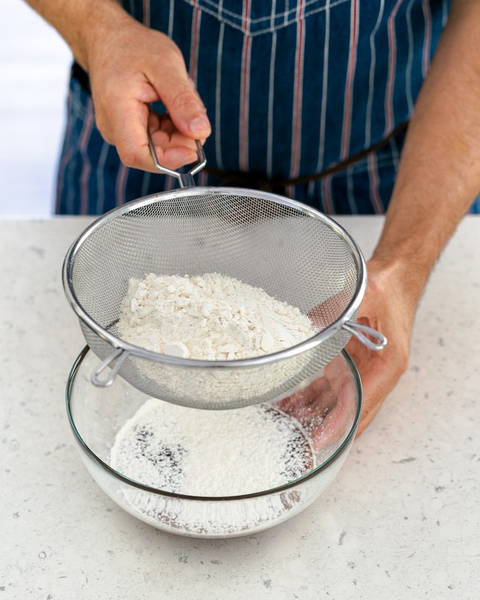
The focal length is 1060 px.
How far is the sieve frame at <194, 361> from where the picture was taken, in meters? 0.723
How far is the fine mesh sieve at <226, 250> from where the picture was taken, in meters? 0.904
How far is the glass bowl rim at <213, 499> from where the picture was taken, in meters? 0.702
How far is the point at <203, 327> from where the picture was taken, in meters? 0.778
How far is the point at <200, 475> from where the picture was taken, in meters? 0.781
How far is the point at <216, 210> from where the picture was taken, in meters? 0.898
